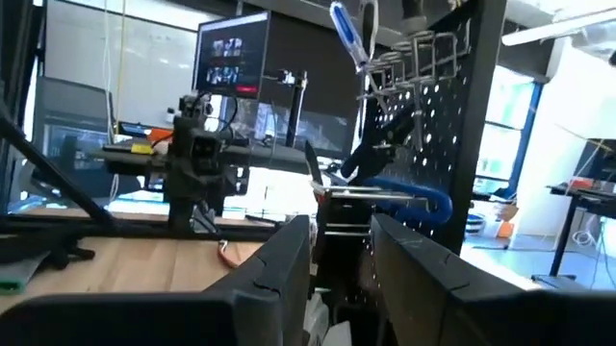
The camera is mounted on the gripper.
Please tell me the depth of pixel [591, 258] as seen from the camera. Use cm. 386.5
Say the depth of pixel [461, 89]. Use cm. 27.0
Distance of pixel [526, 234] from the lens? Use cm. 458.9
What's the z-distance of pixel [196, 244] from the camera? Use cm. 71.8
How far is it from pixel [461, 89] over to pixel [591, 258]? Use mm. 5039
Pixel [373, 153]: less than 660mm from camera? yes
